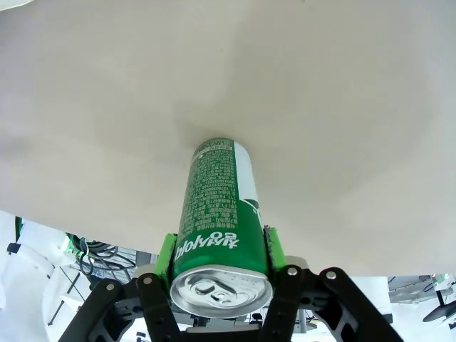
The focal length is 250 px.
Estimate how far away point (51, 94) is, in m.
0.191
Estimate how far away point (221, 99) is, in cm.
19.4
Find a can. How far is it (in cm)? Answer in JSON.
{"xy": [221, 281], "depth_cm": 10.6}
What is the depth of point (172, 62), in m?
0.175
